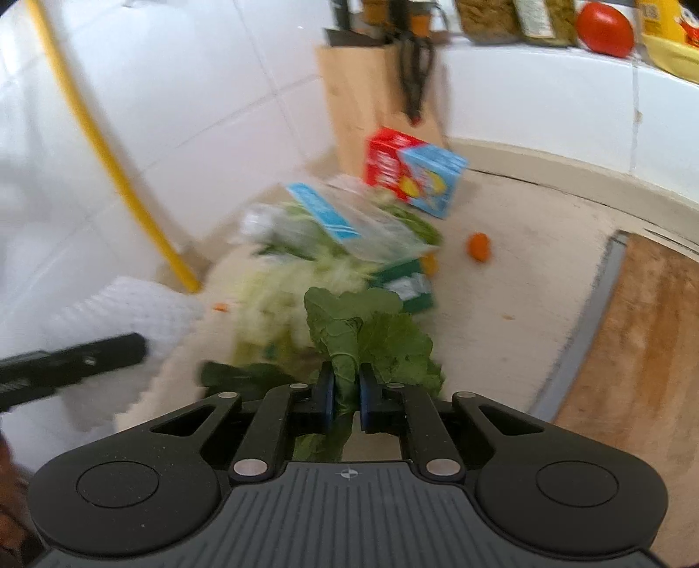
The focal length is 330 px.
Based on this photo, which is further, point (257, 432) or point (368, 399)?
point (368, 399)

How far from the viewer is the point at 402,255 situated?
227 millimetres

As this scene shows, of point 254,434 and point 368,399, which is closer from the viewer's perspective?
point 254,434

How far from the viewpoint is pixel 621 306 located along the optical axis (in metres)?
0.167

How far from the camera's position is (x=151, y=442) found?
0.056 m

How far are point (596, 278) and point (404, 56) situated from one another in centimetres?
29.0

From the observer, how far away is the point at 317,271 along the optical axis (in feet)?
0.740

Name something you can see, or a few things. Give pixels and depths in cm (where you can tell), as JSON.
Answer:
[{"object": "green leaf", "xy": [363, 332], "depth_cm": 13.6}, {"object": "wooden cutting board", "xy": [634, 350]}]

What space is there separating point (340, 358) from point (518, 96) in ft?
1.179

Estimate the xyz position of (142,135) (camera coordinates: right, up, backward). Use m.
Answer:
(-0.272, 0.212, -0.318)

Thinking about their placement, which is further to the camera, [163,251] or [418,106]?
[163,251]

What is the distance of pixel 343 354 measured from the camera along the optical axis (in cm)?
12.2

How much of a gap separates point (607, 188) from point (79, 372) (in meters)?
0.474

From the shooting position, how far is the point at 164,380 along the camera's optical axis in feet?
1.020

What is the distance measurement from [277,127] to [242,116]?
60 mm

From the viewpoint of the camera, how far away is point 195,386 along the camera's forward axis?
28.7 cm

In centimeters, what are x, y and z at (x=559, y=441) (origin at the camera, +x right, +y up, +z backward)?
(4.7, -3.2, -5.8)

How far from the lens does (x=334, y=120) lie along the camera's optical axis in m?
0.389
